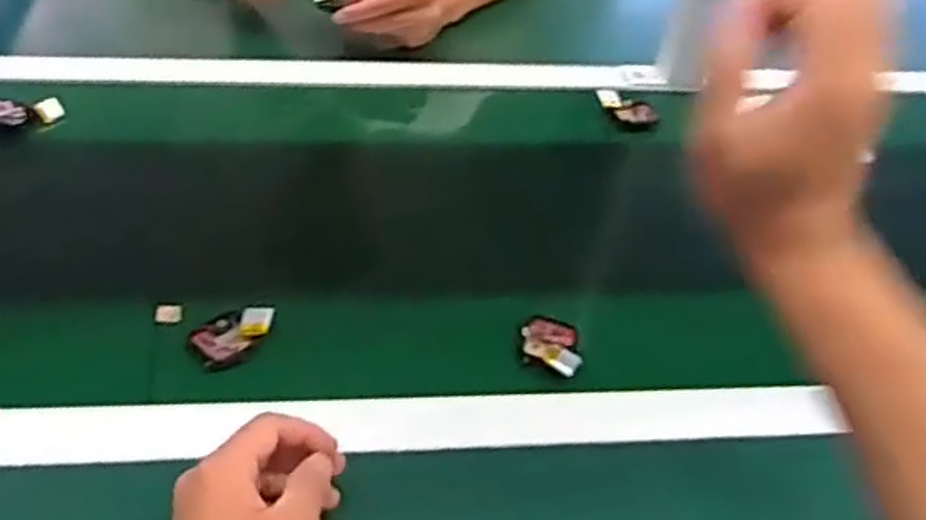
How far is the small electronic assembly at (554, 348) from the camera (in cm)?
65.0
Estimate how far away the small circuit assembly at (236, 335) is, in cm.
64.1
